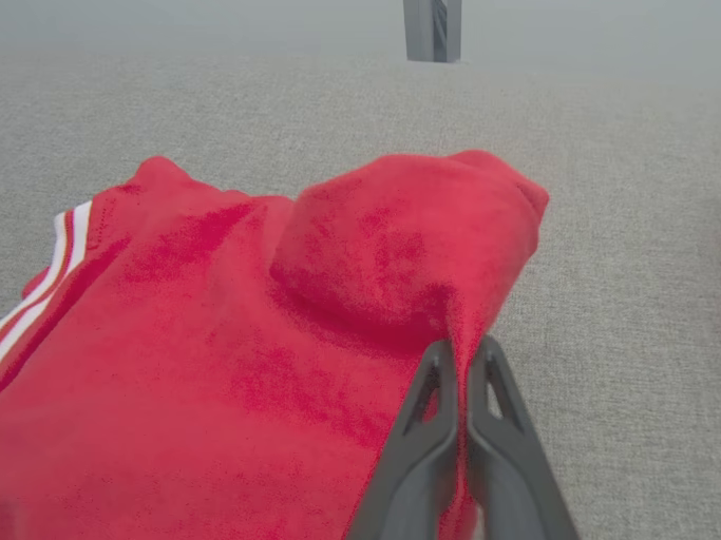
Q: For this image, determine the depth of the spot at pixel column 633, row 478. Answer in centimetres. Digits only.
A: 15.4
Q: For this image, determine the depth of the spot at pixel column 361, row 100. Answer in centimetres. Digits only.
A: 35.1
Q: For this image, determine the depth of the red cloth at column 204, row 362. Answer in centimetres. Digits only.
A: 16.9
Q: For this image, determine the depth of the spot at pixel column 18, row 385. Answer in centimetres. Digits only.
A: 17.9
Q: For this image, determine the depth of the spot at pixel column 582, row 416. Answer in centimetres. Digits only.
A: 17.2
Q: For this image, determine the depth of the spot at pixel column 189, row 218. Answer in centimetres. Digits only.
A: 20.6
